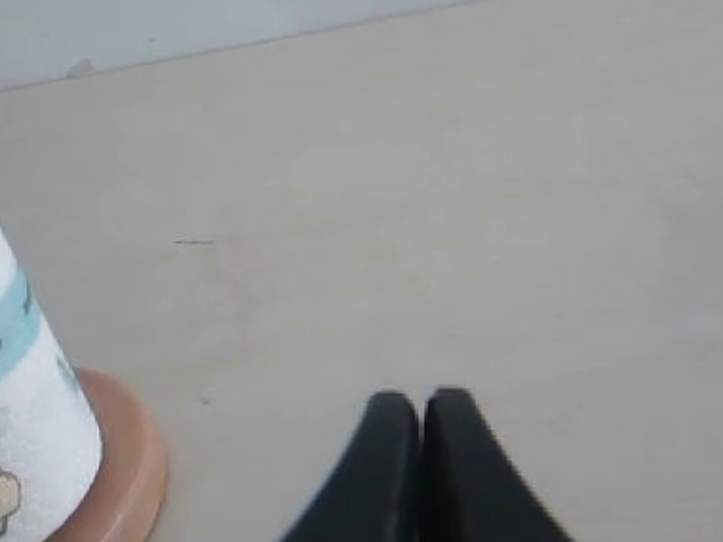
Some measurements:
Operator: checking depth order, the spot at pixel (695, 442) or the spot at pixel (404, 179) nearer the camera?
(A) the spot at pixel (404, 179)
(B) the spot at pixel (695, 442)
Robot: (B) the spot at pixel (695, 442)
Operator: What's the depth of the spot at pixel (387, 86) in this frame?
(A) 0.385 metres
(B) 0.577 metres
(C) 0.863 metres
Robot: (B) 0.577 metres
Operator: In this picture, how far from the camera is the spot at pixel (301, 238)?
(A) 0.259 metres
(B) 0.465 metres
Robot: (B) 0.465 metres
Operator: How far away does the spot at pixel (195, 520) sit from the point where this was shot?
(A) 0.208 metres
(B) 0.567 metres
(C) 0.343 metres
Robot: (C) 0.343 metres
